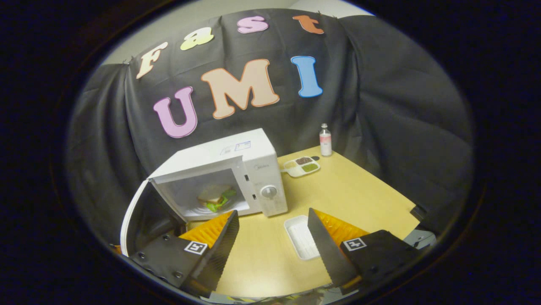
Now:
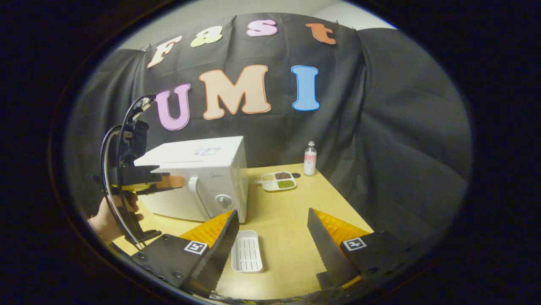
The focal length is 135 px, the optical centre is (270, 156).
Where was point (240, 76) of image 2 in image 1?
[243, 72]
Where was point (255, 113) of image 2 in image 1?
[265, 105]
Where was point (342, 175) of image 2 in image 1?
[353, 151]
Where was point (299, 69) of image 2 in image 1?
[298, 59]
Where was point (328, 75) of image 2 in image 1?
[324, 62]
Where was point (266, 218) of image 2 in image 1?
[306, 202]
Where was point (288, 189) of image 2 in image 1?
[313, 172]
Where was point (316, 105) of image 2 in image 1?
[319, 90]
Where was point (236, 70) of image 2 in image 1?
[238, 67]
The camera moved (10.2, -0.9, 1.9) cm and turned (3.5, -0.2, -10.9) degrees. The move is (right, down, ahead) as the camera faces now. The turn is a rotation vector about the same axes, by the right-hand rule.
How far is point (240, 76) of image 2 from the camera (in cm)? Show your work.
In image 1: (243, 72)
Lens distortion: too large to triangulate
Estimated depth: about 54.2 cm
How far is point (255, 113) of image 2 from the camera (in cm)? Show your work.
In image 1: (265, 105)
Lens distortion: too large to triangulate
Estimated depth: about 62.5 cm
